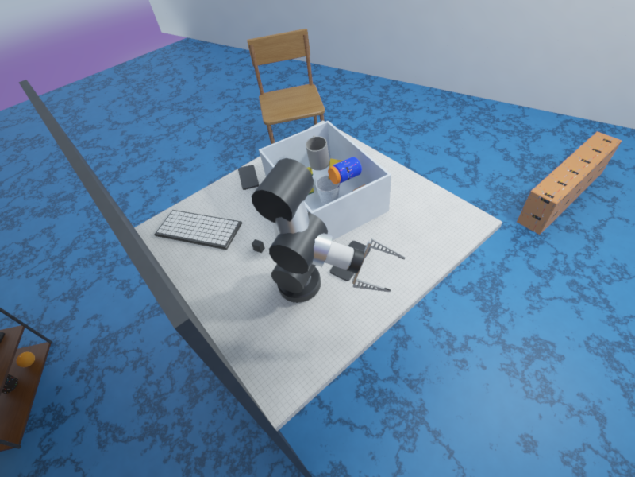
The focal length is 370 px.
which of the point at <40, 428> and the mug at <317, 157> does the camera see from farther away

The point at <40, 428>, it's more distant.

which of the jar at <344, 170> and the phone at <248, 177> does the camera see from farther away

The phone, it's more distant.

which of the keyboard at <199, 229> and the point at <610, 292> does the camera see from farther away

The point at <610, 292>, it's more distant.

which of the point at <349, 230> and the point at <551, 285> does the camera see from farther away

The point at <551, 285>, it's more distant.

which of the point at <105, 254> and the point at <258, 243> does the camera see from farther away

The point at <105, 254>, it's more distant.

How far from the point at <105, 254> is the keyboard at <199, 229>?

It comes to 1.56 m.

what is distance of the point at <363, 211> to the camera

Roughly 1.24 m from the viewpoint.

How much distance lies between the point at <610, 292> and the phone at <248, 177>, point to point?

Straight line: 1.98 m.

